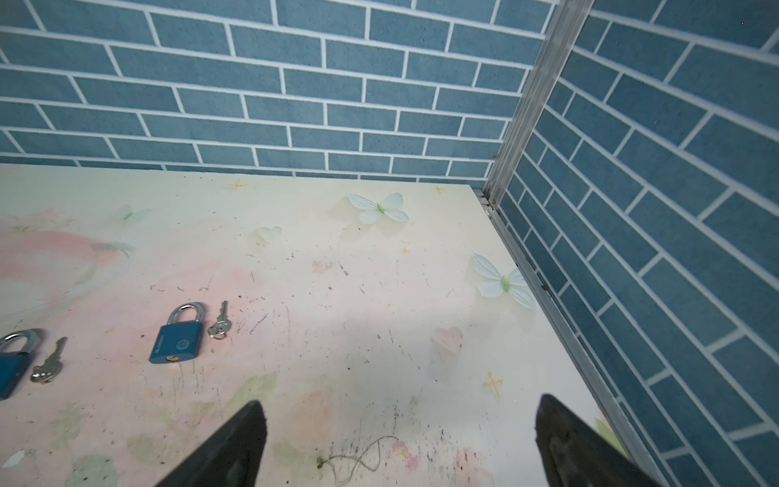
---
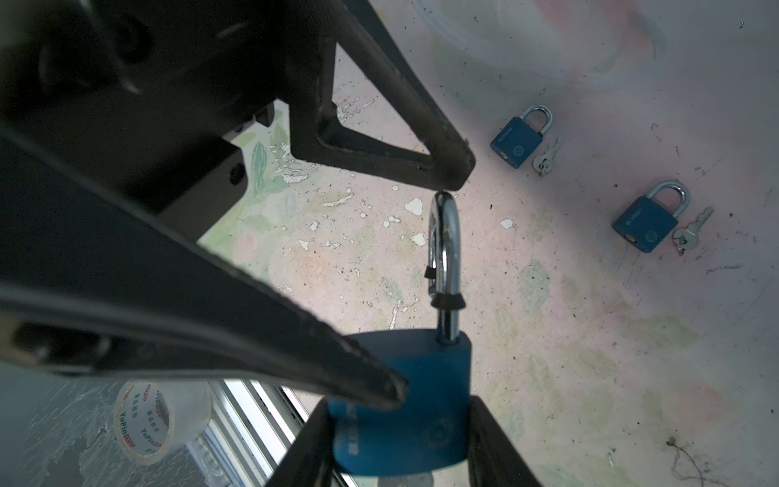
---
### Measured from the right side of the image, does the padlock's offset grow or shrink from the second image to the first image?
grow

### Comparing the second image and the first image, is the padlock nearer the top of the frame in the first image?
no

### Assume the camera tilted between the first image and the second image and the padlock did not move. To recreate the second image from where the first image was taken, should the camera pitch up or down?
down

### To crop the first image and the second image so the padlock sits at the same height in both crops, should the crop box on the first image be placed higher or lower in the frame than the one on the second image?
lower

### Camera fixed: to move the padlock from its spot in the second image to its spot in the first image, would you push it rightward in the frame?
no

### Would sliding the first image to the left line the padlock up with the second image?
no

